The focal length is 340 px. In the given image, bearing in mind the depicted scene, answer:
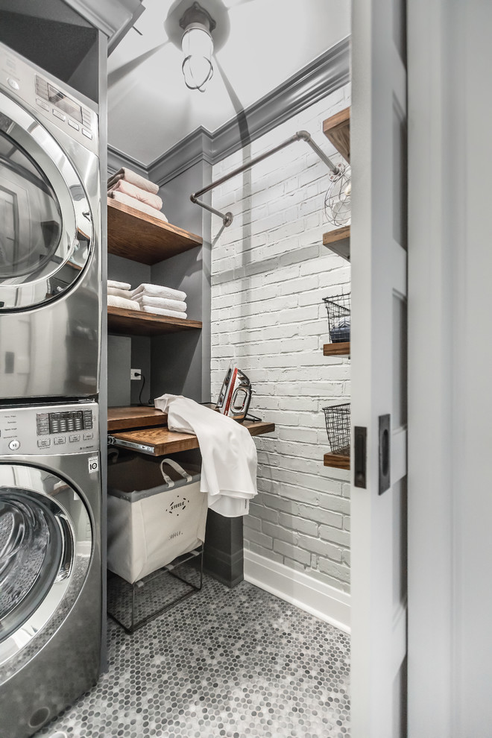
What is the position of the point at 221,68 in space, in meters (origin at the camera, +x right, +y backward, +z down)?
(-0.11, -1.55, -1.36)

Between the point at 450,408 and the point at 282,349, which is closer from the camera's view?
the point at 450,408

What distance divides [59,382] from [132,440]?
1.27ft

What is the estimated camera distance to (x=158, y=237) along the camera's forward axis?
1.88m

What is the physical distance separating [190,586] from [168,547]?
39cm

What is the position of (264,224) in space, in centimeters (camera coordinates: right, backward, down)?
(10, -182, -77)

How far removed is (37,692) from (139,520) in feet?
1.73

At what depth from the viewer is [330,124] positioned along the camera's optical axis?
1073 millimetres

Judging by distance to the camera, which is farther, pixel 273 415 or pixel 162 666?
pixel 273 415

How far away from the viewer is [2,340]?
93cm

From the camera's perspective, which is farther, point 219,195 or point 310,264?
point 219,195

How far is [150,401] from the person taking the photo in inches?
87.6

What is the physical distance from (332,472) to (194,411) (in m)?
0.68

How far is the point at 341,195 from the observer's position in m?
1.35

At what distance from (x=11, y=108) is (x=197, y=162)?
1.28 meters

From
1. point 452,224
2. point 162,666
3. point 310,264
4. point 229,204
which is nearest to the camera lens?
point 452,224

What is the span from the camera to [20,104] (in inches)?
37.4

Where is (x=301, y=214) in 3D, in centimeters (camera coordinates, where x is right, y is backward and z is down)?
(27, -167, -75)

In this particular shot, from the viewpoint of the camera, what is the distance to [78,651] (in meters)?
1.07

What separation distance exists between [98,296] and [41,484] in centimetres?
60

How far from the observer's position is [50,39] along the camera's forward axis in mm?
1213

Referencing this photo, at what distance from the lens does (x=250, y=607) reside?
157cm

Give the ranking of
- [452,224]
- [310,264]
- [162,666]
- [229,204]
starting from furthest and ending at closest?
1. [229,204]
2. [310,264]
3. [162,666]
4. [452,224]
